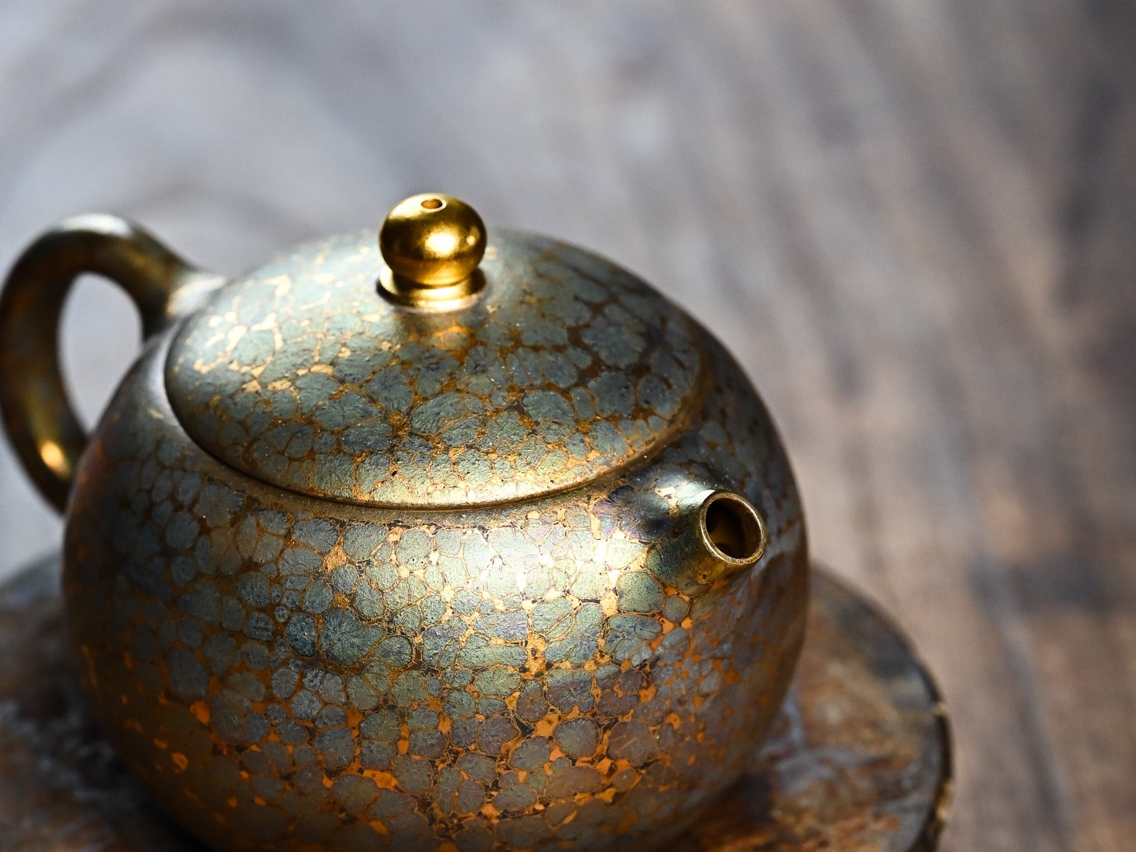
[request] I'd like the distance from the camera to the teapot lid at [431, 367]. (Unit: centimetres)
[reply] 48.3cm
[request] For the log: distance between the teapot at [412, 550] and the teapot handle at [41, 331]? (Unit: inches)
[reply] 3.3in
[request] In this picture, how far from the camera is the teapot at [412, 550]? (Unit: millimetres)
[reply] 477mm
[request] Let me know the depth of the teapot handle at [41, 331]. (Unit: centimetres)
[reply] 54.1cm
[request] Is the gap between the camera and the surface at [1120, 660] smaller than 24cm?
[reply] no
